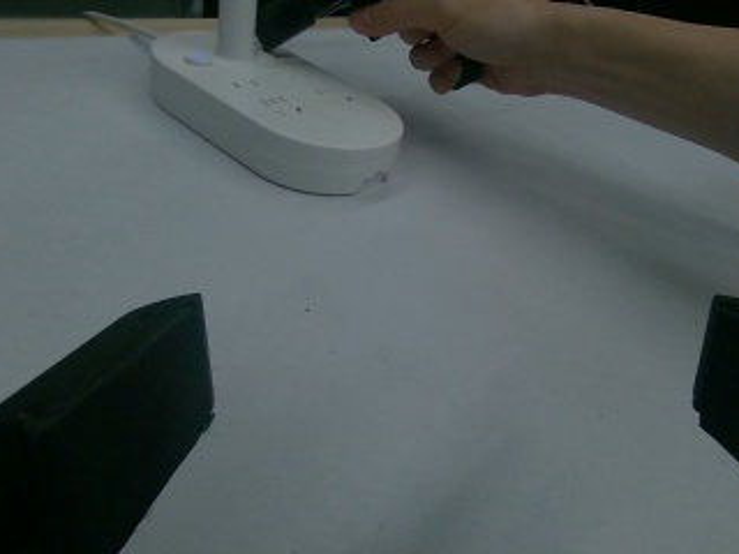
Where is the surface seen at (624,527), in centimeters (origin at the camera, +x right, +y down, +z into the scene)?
(8.9, 8.7, 16.7)

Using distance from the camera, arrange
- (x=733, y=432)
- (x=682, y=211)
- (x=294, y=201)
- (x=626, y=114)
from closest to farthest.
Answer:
(x=733, y=432), (x=294, y=201), (x=626, y=114), (x=682, y=211)

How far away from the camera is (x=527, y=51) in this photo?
0.295 metres

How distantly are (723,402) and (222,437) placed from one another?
0.141 meters

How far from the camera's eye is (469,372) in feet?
0.680

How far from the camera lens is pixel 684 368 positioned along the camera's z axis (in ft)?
0.780

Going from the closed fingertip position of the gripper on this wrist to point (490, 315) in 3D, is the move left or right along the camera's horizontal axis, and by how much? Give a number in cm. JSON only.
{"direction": "right", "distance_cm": 4.0}

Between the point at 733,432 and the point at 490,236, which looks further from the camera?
the point at 490,236

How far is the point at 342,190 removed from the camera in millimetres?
284

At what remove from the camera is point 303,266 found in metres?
0.237

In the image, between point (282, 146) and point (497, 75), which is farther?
point (497, 75)

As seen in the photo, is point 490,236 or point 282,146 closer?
point 282,146

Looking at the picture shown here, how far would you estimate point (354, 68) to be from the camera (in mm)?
448

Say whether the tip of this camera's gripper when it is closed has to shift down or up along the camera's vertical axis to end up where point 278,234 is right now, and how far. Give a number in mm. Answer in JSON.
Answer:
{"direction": "up", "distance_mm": 29}

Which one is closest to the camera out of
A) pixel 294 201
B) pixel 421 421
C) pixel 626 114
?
pixel 421 421

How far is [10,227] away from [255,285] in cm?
10.2

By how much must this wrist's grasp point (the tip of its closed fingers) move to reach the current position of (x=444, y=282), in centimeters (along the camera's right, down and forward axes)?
(2.0, -0.5, 13.7)

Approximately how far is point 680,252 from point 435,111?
217 millimetres

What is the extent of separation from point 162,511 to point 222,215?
0.477ft

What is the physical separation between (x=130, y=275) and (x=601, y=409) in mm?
204

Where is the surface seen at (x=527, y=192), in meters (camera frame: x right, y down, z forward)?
(0.111, -0.059, 0.343)

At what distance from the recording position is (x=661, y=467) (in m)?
0.189

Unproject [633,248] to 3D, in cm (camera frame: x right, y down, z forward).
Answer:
(17.4, -1.9, 31.7)

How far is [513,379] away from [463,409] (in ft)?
0.102

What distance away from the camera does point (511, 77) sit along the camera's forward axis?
0.321m

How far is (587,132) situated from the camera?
460 millimetres

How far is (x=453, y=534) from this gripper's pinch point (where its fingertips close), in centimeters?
8.5
